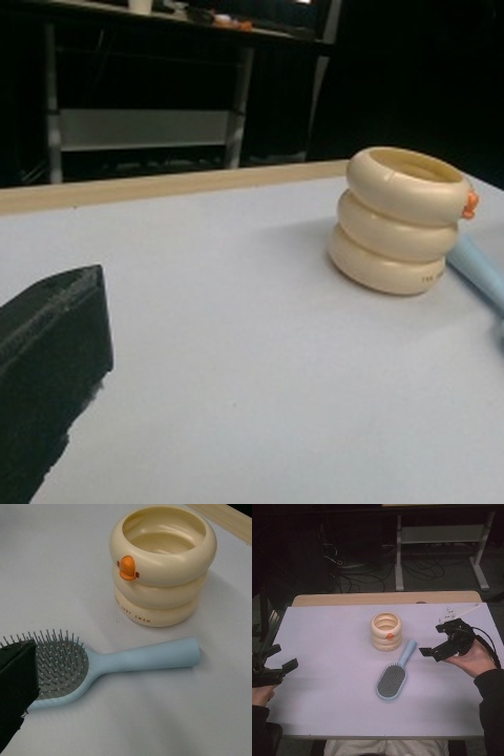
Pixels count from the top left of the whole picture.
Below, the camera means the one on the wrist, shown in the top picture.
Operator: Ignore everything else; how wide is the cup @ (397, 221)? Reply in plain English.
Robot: Measured across, the cup @ (397, 221) comes to 0.097 meters.
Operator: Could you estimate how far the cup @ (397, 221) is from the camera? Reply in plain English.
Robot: The cup @ (397, 221) appears at a camera distance of 0.345 meters.
